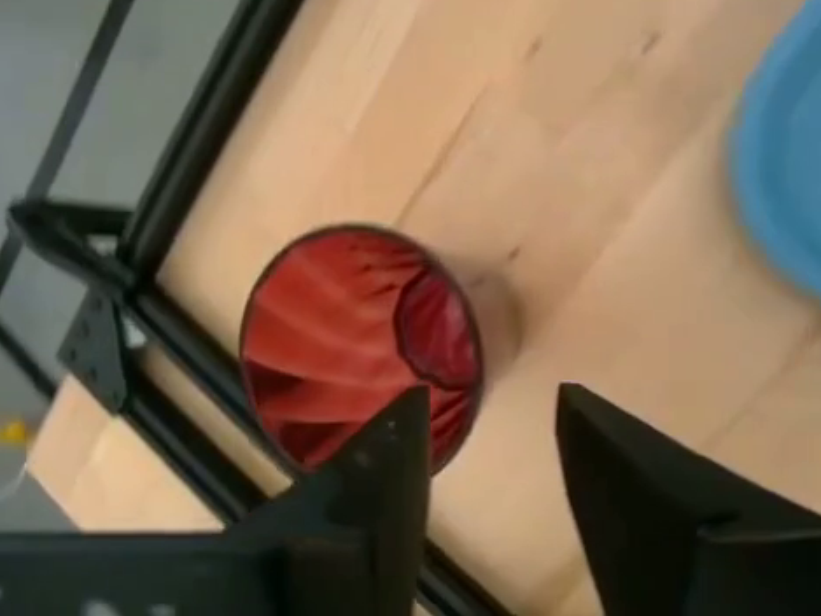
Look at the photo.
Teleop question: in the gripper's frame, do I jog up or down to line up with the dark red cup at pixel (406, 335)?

down

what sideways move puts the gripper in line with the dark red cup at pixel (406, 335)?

1.3 in to the left

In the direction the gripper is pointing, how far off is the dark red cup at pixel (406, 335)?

7.0 in

